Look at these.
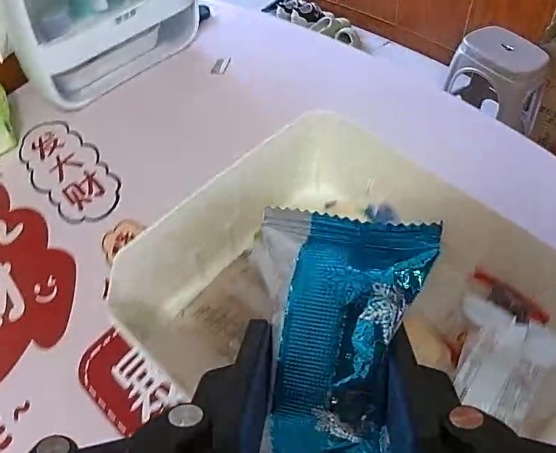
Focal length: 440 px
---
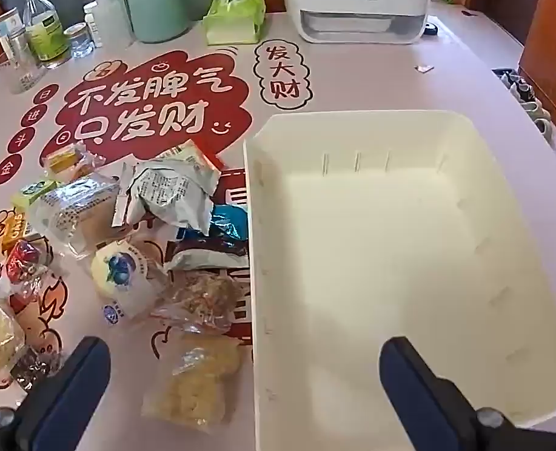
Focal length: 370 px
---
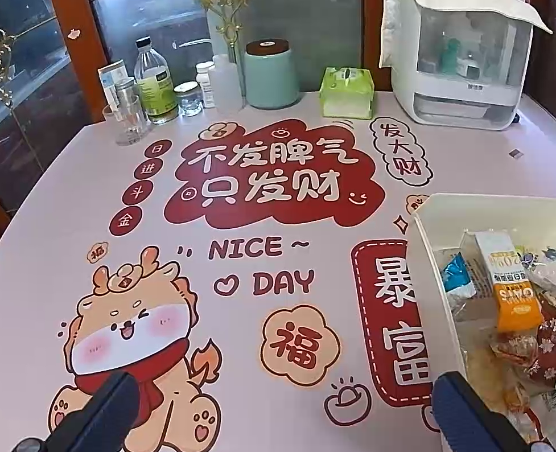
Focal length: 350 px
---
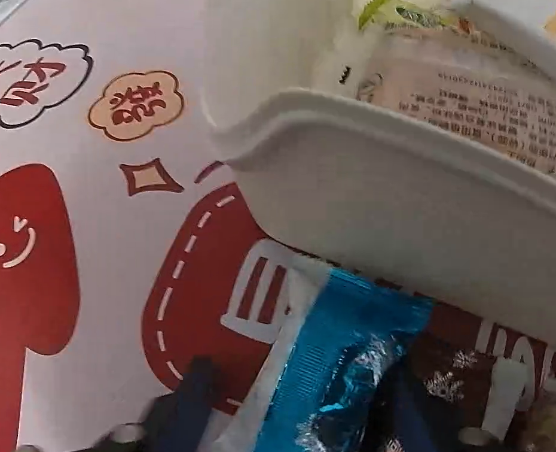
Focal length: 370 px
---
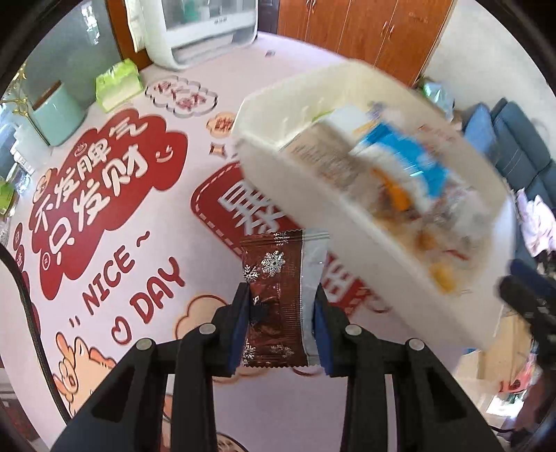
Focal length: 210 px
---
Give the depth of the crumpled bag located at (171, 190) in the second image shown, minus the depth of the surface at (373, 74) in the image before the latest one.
22.0 cm
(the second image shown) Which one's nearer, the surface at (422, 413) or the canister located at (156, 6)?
The surface at (422, 413)
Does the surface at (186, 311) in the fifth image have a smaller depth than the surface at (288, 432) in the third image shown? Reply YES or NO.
YES
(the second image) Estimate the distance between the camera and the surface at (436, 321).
31.8 cm
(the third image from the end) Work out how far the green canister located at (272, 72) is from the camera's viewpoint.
65.3 cm
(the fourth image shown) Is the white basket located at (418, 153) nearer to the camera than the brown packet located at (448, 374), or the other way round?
The white basket
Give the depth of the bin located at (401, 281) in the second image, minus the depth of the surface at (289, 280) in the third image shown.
-5.2 cm
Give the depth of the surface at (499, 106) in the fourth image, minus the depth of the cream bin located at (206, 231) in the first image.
-24.6 cm
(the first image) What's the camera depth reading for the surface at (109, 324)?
35.6 cm
